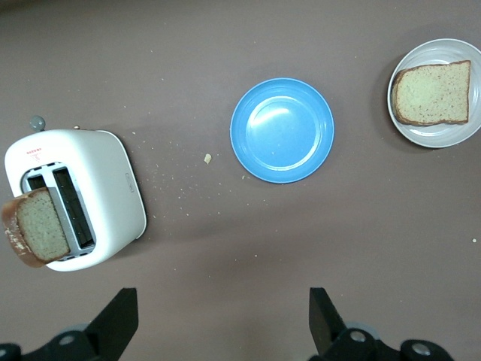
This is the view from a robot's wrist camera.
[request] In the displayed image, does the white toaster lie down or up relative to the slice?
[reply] up
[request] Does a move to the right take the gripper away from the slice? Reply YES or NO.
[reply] YES
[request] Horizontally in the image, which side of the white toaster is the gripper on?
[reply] right
